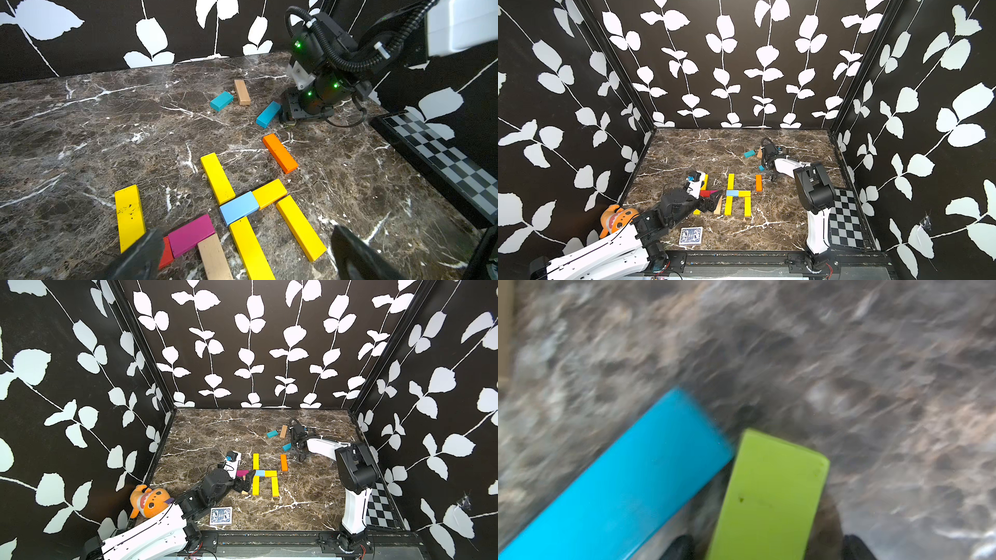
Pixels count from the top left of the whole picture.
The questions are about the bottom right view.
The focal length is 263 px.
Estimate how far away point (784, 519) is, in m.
0.083
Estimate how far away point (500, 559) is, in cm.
8.2
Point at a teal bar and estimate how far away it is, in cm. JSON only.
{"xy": [606, 513], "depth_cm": 8.5}
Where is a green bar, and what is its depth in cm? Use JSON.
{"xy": [766, 513], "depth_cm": 8.4}
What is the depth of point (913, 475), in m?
0.104
